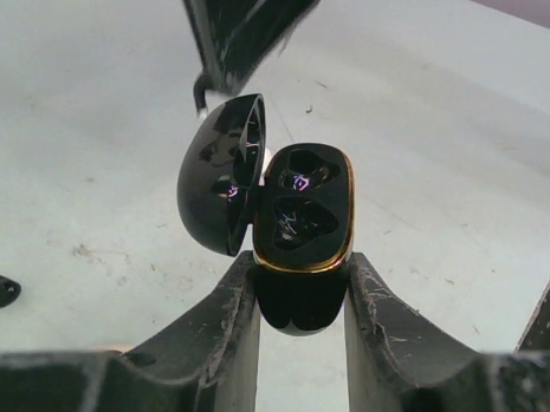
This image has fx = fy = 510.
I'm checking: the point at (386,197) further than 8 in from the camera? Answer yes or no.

yes

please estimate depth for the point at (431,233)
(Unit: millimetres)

approximately 376 mm

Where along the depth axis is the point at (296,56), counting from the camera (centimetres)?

approximately 55.0 cm

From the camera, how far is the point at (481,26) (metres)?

approximately 0.624 m

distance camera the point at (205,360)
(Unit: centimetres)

approximately 7.6 cm

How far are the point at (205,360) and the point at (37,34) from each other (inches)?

approximately 22.7 in

